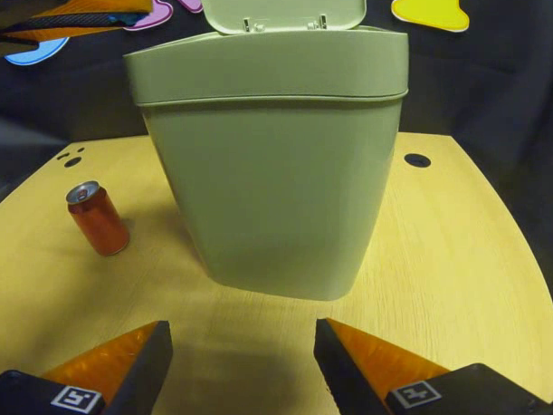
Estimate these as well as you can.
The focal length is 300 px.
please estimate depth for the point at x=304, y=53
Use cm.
Maybe 13.4 cm.

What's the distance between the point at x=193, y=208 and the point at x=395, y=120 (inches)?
About 7.1 in.

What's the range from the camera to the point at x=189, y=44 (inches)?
I'd say 5.5 in.

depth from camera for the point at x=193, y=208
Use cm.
It's about 24.7 cm away.

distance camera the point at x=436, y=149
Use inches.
Roughly 21.8 in from the viewpoint.

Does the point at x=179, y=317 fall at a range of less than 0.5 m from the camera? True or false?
true

